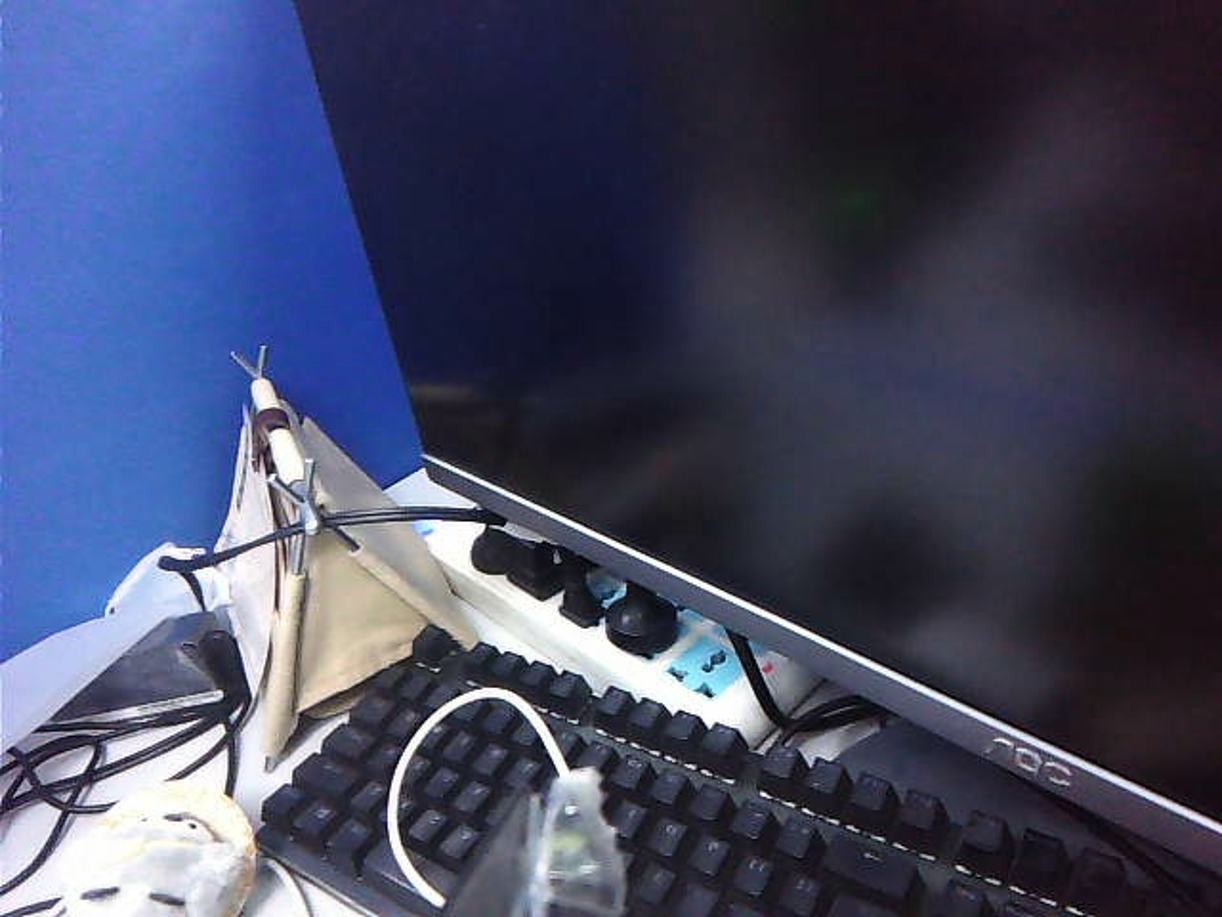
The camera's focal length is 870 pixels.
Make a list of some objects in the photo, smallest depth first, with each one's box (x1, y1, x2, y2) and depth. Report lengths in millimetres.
- black computer monitor: [298, 0, 1222, 867], 217 mm
- black cable: [1037, 787, 1209, 917], 316 mm
- black keyboard: [258, 627, 1178, 917], 352 mm
- white round object: [63, 779, 256, 917], 369 mm
- black cable: [777, 695, 888, 743], 411 mm
- black cable: [726, 629, 792, 730], 420 mm
- white power strip: [418, 523, 815, 747], 439 mm
- black power plug: [605, 583, 678, 657], 451 mm
- black cable: [0, 716, 223, 814], 469 mm
- white plastic bag: [0, 543, 229, 749], 477 mm
- black power plug: [559, 550, 605, 627], 486 mm
- black power plug: [506, 543, 561, 600], 493 mm
- black cable: [168, 701, 248, 797], 495 mm
- black cable: [34, 699, 233, 734], 504 mm
- black power plug: [470, 525, 531, 575], 524 mm

